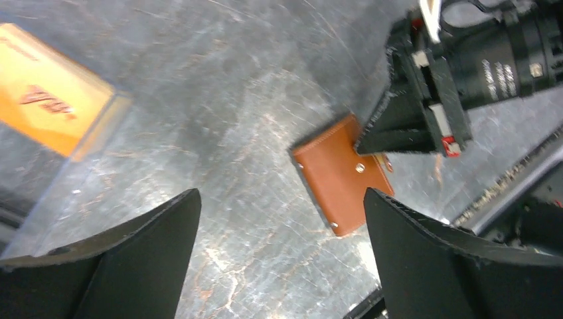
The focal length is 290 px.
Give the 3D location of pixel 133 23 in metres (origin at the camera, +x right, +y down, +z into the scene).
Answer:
(-0.128, -0.114, 0.238)

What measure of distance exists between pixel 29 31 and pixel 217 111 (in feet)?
0.499

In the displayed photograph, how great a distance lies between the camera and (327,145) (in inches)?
11.16

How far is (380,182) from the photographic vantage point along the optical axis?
31.0cm

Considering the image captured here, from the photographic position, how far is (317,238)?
0.313 m

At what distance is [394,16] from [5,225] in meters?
0.405

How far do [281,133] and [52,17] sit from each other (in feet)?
0.677

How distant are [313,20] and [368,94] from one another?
93 millimetres

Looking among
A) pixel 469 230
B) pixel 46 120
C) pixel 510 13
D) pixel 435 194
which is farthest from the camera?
pixel 469 230

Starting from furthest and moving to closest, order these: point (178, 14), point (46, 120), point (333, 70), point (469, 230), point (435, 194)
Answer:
1. point (469, 230)
2. point (435, 194)
3. point (333, 70)
4. point (178, 14)
5. point (46, 120)

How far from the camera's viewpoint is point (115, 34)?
0.772ft

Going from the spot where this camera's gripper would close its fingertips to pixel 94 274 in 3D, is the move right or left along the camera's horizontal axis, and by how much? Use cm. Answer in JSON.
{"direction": "left", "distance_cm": 4.3}

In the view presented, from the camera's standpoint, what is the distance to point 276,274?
0.306 metres

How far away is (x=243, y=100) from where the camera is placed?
271mm

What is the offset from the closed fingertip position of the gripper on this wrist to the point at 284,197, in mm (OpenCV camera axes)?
(0, 19, 147)

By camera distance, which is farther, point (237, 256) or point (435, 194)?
point (435, 194)

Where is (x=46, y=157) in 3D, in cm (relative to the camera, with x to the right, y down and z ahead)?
(-19.7, -0.3, 23.4)

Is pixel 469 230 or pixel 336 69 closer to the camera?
pixel 336 69

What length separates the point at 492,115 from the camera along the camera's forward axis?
355 mm

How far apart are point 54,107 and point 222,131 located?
126 millimetres

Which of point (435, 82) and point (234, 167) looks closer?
point (435, 82)

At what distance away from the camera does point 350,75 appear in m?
0.296

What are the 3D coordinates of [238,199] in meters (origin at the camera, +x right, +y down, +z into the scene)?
(-0.047, 0.037, 0.283)

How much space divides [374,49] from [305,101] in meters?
0.094

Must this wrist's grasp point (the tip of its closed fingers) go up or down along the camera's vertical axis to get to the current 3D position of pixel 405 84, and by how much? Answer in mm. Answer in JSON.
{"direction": "up", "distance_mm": 76}

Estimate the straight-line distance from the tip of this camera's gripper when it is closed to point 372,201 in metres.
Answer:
0.045

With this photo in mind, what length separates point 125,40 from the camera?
23.8 centimetres
